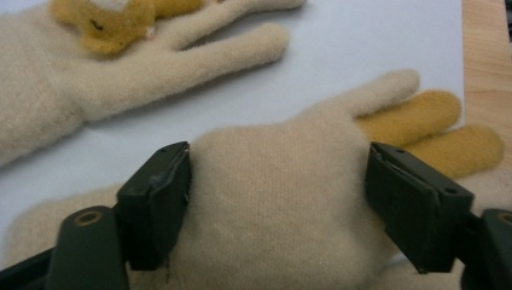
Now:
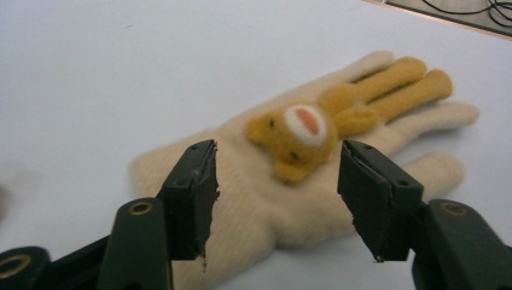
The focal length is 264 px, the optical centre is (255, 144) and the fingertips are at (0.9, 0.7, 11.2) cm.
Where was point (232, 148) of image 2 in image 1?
[34, 28]
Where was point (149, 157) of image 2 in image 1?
out of view
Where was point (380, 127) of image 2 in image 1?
[212, 4]
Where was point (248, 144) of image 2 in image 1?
[56, 25]
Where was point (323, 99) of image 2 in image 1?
out of view
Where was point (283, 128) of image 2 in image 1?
out of view
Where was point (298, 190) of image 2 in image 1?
[107, 64]
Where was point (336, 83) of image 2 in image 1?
out of view
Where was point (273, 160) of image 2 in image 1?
[79, 36]
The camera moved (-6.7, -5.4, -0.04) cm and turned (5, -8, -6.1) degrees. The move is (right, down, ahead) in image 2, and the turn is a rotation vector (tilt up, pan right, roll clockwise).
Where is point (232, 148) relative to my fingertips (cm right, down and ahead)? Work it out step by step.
Same point in image 1: (34, 28)
Lens distortion: small
Corrected for the turn = (34, 28) rotated by (-5, 8, 6.1) degrees = (107, 46)
Parallax in x = 107 - 232 = -125 px
Pixels from centre = 107 - 255 = -148 px
Depth = (focal length × move right - pixels from centre × move ahead) / parallax = (264 × (-6.7) - (-148) × (-0.04)) / (-125) = (-1768.8 - 5.92) / (-125) = -1774.72 / (-125) = 14.2 cm
Right of the camera = (x - centre x) × depth / focal length = (232 - 255) × 14.2 / 264 = -1.2 cm
Down from the camera = (y - centre y) × depth / focal length = (148 - 144) × 14.2 / 264 = 0.2 cm
Offset = (right, down, depth) - fingertips = (-1.2, 0.2, 14.2) - (0.9, 0.7, 11.2) = (-2.1, -0.5, 3.0) cm
Between the fingers? no
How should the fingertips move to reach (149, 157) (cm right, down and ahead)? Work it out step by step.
Same point in image 1: out of view, so can't triangulate
Depth by eye ≈ 13.3 cm
Right of the camera = (x - centre x) × depth / focal length = (149 - 255) × 13.3 / 264 = -5.3 cm
Down from the camera = (y - centre y) × depth / focal length = (157 - 144) × 13.3 / 264 = 0.7 cm
Offset = (right, down, depth) - fingertips = (-5.3, 0.7, 13.3) - (0.9, 0.7, 11.2) = (-6.2, 0.0, 2.1) cm
Between the fingers? no
